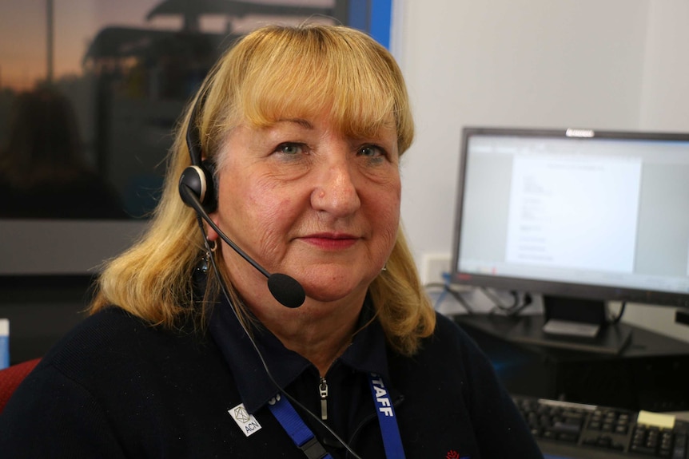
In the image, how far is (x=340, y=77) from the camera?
0.97 meters

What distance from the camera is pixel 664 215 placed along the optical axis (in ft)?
5.67

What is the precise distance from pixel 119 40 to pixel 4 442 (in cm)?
126

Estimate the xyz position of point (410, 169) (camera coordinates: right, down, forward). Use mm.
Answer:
(170, -155, 1969)

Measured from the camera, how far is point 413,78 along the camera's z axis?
1.94 meters

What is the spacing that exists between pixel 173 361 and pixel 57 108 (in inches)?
42.0

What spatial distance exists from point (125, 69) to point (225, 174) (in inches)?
38.8

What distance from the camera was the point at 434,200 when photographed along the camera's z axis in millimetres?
2008

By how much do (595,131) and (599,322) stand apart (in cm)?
46

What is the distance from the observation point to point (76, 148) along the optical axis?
1.83m

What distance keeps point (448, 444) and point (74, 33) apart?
1.32 metres

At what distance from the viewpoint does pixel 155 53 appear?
6.22 ft

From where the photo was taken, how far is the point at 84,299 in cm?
188

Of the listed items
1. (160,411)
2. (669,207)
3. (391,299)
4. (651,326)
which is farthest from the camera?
(651,326)

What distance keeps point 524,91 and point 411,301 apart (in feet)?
3.44

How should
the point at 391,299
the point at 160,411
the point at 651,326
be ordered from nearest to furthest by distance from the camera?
the point at 160,411, the point at 391,299, the point at 651,326

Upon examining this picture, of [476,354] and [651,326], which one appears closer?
[476,354]

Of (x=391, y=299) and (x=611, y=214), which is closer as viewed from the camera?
(x=391, y=299)

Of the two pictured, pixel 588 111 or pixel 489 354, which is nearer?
pixel 489 354

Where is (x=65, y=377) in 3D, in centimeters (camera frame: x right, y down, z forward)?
(-32, 17, 86)

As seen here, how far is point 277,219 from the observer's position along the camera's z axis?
0.95m

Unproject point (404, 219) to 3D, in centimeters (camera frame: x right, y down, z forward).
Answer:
(16, -3, 200)

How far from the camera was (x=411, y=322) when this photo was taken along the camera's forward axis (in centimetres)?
116
